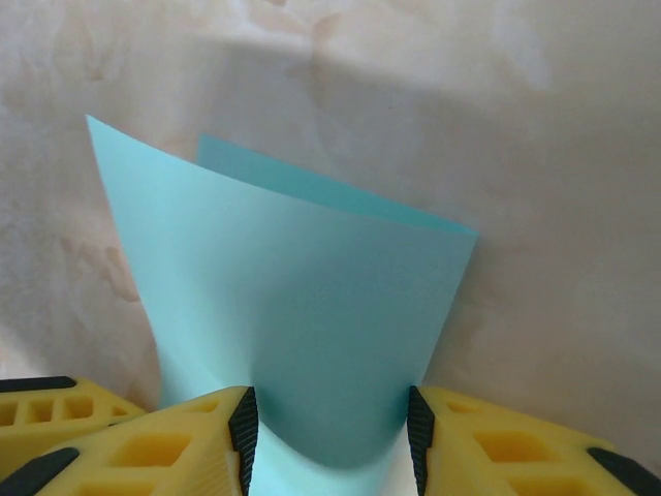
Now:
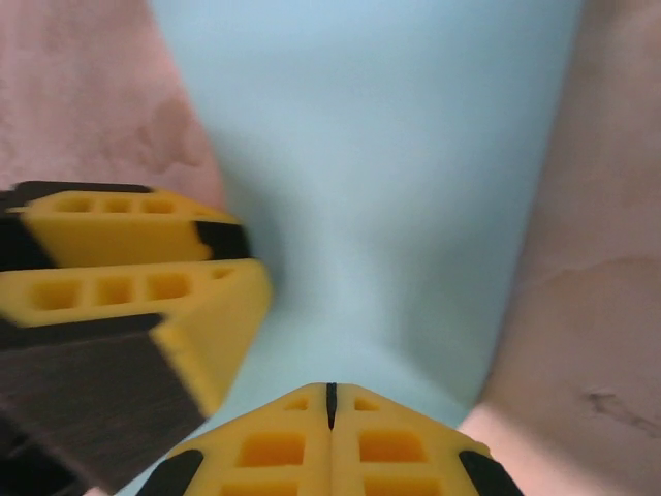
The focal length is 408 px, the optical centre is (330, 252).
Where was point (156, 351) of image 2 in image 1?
out of view
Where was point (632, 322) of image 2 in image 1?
out of view
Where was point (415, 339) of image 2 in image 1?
out of view
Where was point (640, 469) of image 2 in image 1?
out of view
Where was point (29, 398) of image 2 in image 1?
out of view
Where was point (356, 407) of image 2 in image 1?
on the gripper
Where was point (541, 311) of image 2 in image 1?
out of view
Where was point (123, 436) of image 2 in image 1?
out of view
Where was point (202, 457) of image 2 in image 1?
on the gripper
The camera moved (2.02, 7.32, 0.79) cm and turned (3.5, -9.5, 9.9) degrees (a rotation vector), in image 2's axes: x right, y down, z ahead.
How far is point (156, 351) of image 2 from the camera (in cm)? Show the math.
Match in image 1: out of view, so can't triangulate
Estimated depth ≈ 8.7 cm
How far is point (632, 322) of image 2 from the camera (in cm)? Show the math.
Match in image 1: out of view, so can't triangulate
Estimated depth ≈ 7.4 cm
